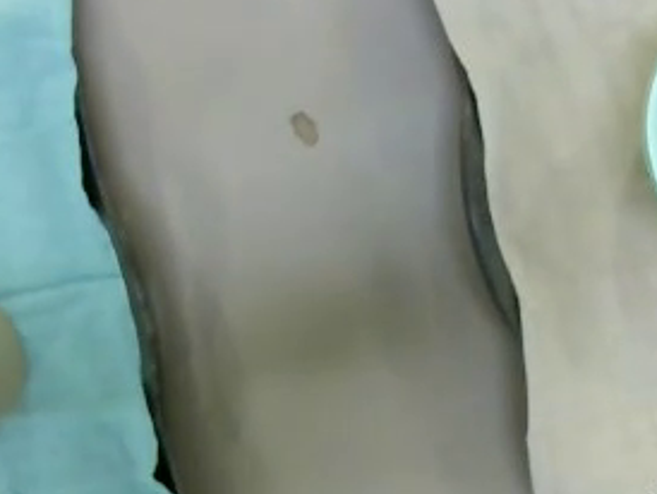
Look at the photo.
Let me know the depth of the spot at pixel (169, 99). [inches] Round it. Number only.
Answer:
15
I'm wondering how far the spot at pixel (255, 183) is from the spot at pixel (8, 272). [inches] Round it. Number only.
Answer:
5
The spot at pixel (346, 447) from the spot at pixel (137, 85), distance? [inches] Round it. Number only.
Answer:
8
